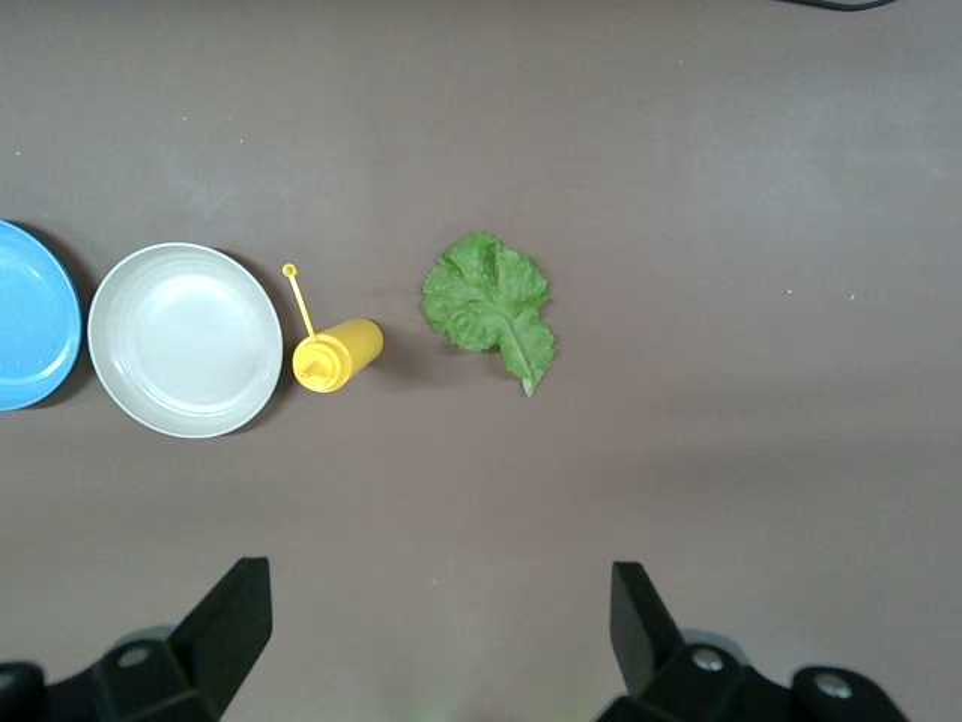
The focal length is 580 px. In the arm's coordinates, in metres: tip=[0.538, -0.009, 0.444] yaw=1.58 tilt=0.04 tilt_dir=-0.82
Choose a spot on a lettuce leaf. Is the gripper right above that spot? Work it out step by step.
Lettuce leaf: pixel (486, 292)
Spot straight below the gripper: (482, 360)
Gap right in the picture ≈ 0.005 m
Gap up in the picture ≈ 0.070 m
Picture right, in the arm's axes = (cos(yaw), sin(yaw)) = (cos(1.58), sin(1.58)) = (-0.009, 1.000)
Picture up, in the arm's axes = (-sin(yaw), cos(yaw)) = (-1.000, -0.009)
Move = gap right × picture right + gap up × picture up = 0.005 × (-0.009, 1.000) + 0.070 × (-1.000, -0.009) = (-0.070, 0.004) m
Target = tip + move = (0.538, -0.009) + (-0.070, 0.004) = (0.468, -0.005) m
Distance to move = √((-0.070)² + 0.004²) = 0.070 m
Lined up (within 0.02 m)? 0.070 ≥ 0.02, so no
